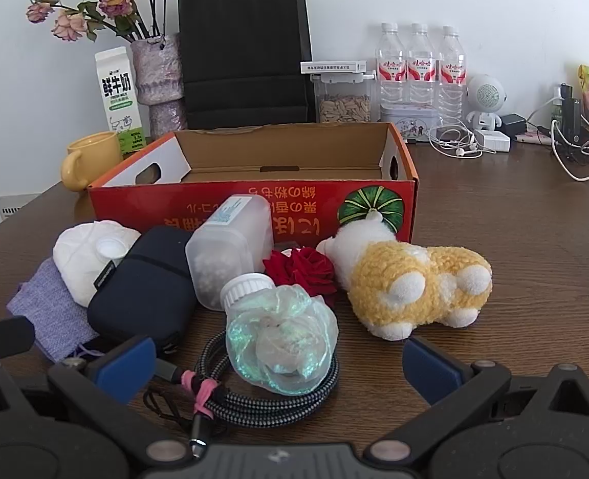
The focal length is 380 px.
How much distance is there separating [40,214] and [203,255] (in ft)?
1.388

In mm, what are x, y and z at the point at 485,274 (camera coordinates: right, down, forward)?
(126, 22, 228)

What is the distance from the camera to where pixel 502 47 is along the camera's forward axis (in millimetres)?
649

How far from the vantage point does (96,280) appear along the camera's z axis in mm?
249

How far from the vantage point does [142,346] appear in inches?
4.52

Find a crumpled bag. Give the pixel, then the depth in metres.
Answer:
[284, 340], 0.189 metres

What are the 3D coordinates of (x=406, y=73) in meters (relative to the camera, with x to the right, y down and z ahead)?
(0.224, -0.331, 0.687)

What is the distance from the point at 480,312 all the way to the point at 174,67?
722mm

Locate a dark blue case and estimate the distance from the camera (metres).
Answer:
(140, 289), 0.258 metres

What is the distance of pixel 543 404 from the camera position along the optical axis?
0.206ft

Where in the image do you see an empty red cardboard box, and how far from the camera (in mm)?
(301, 198), 331 mm

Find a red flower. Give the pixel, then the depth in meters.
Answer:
(305, 268), 0.273 meters

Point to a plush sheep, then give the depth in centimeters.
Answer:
(412, 279), 22.1 centimeters

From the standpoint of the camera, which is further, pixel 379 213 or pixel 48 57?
pixel 48 57

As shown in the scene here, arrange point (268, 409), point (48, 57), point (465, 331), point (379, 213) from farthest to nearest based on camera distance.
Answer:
1. point (48, 57)
2. point (379, 213)
3. point (465, 331)
4. point (268, 409)

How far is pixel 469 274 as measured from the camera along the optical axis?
0.228 metres

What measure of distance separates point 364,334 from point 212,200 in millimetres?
182

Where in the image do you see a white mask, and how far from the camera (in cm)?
(85, 258), 28.2 cm

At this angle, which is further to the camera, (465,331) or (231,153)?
(231,153)

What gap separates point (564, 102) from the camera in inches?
24.67

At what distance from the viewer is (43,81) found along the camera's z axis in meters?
0.871

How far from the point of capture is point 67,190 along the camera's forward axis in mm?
594

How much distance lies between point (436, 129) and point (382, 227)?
45.9 cm
